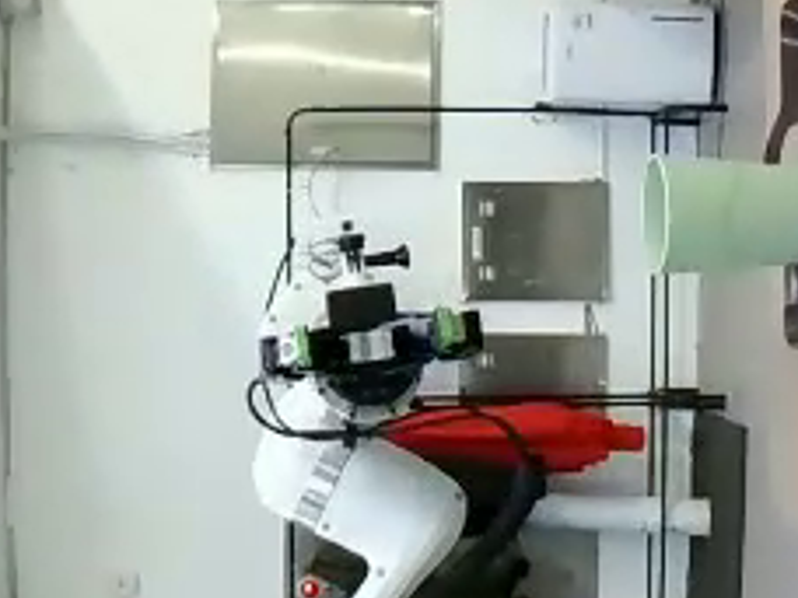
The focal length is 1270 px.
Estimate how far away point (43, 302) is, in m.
4.123
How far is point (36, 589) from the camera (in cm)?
421.2
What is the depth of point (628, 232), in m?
4.257
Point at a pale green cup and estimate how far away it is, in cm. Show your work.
Pixel: (715, 218)
Endpoints: (759, 166), (759, 264)
Apparent size = 264 - 166 = 98 px
True size ~ 6.9 cm
Distance from the camera = focal length * true size / apparent size = 1270 * 6.9 / 98 = 89.4 cm
